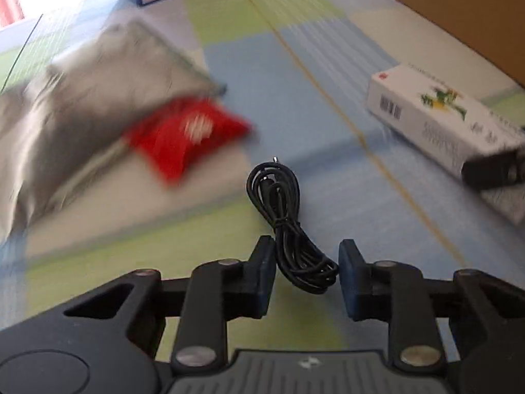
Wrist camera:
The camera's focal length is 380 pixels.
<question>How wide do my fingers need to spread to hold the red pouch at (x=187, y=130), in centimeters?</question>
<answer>5.4 cm</answer>
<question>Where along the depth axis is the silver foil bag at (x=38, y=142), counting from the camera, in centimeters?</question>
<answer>18.3 cm</answer>
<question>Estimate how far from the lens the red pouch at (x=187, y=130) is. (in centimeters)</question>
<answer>21.3 cm</answer>
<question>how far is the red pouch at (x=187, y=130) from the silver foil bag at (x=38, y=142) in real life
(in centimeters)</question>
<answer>9.3 cm</answer>
